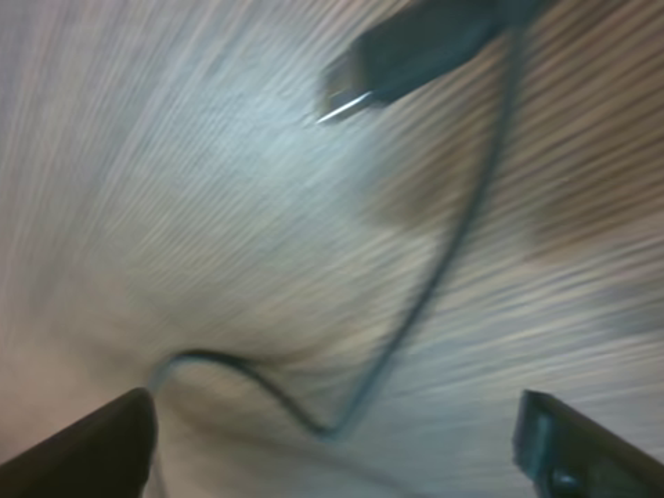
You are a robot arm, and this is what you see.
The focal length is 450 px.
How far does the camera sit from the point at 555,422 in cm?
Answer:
7.9 cm.
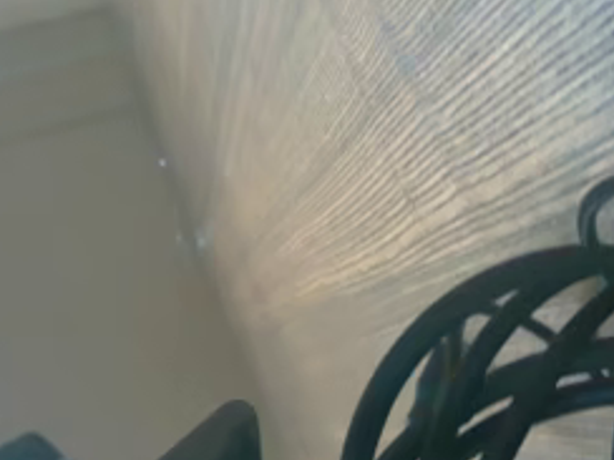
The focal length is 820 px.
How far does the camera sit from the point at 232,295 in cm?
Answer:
74.1 cm.
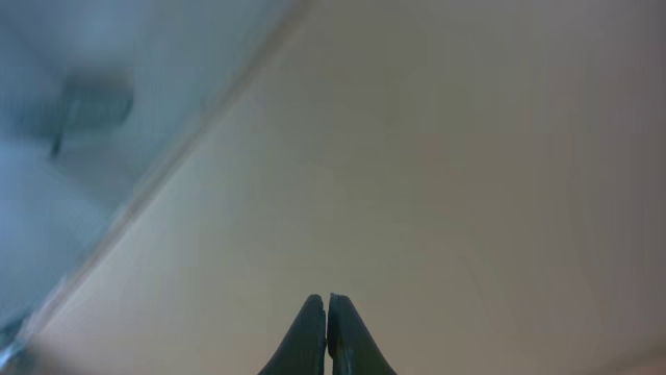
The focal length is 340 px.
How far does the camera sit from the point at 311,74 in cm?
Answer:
53.4 cm.
